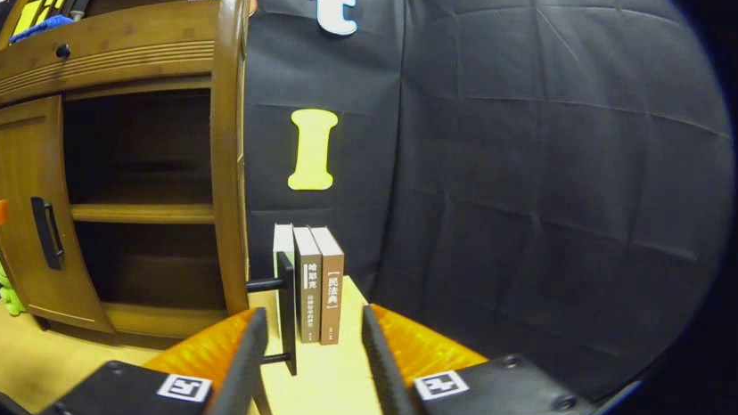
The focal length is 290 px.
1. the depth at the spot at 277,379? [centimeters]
47.5 centimeters from the camera.
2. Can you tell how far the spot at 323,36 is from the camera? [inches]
Roughly 34.9 inches from the viewpoint.
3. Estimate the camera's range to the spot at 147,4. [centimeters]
43.0 centimeters, roughly.
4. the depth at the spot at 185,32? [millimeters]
Looks like 267 millimeters.
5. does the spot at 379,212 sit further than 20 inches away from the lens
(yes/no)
Yes.
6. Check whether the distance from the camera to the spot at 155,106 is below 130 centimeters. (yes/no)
Yes.
